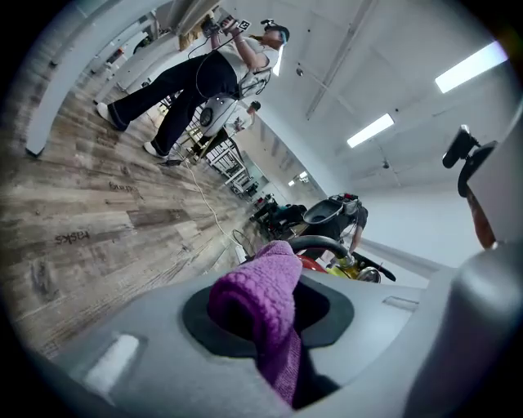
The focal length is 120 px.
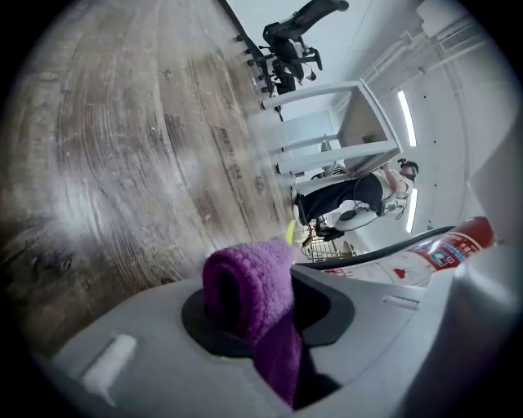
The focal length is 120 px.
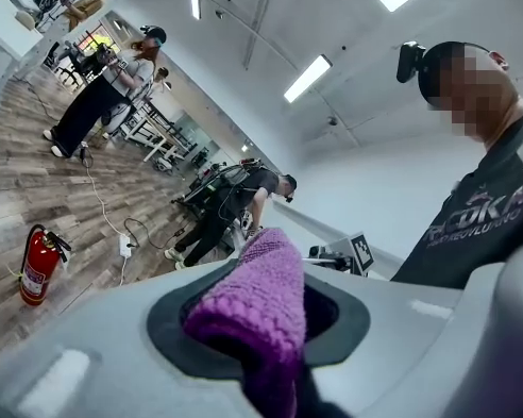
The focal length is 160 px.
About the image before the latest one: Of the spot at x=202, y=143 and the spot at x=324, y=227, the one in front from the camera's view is the spot at x=202, y=143.
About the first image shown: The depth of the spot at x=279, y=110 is 3.4 meters.
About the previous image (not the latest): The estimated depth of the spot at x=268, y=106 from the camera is 0.7 meters.
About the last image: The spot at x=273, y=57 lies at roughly 2.3 meters from the camera.
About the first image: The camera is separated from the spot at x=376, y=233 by 1.7 meters.
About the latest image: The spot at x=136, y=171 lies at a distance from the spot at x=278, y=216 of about 2.8 meters.
